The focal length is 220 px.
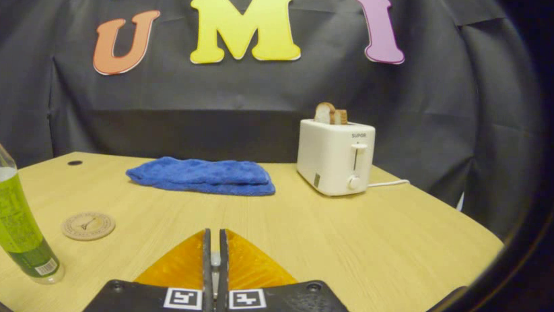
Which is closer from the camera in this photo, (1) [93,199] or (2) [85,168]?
(1) [93,199]

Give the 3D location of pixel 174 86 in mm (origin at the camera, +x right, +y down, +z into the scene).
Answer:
(-328, -259, 608)

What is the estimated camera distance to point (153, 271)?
8.3 cm

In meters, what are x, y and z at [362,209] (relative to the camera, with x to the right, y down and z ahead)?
(0.180, 0.123, 0.404)

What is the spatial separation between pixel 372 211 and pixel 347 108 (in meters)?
0.388

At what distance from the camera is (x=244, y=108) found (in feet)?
2.080

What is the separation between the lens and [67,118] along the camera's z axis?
1.945 feet

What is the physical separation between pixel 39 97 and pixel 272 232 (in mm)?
1111

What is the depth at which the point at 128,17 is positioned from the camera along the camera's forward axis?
538 millimetres

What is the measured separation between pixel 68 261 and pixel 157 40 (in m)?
0.793

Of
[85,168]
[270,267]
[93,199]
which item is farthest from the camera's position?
[85,168]

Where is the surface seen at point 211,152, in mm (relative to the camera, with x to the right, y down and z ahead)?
(-213, -11, 670)

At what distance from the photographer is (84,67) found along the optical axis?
0.550 metres

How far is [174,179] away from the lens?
45.7 centimetres

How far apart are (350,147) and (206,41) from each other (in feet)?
1.882

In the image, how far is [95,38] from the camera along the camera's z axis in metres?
0.532

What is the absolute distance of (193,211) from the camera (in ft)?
1.160

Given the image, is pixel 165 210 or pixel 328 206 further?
pixel 328 206

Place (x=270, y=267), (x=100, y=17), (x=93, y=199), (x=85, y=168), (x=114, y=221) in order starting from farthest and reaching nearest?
(x=100, y=17) > (x=85, y=168) > (x=93, y=199) > (x=114, y=221) > (x=270, y=267)

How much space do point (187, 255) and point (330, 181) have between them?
1.262 feet

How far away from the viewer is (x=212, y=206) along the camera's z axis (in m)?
0.386

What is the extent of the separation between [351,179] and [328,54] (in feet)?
1.423
